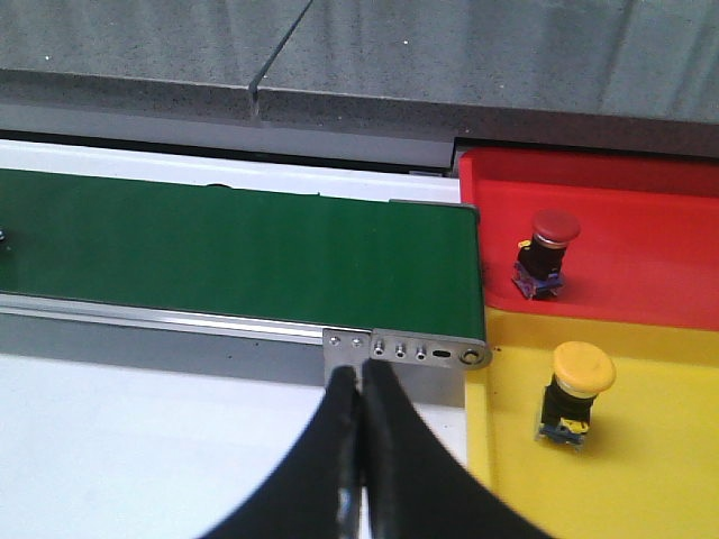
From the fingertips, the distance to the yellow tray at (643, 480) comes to 33 centimetres.
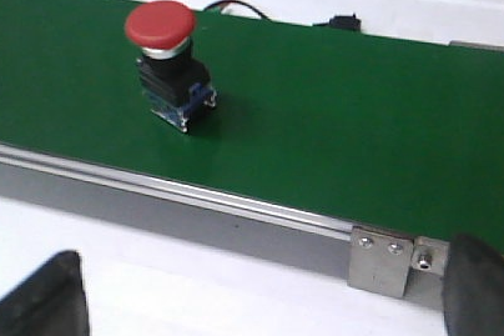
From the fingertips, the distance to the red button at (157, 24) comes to 23 centimetres.
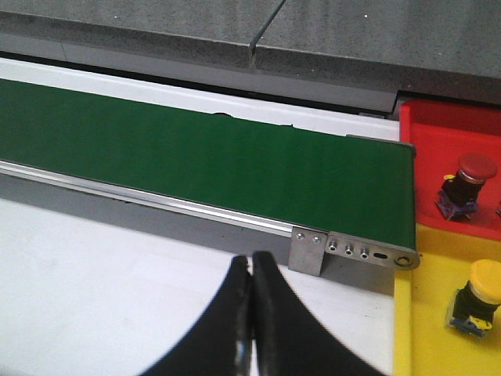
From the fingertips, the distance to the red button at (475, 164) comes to 37 centimetres.
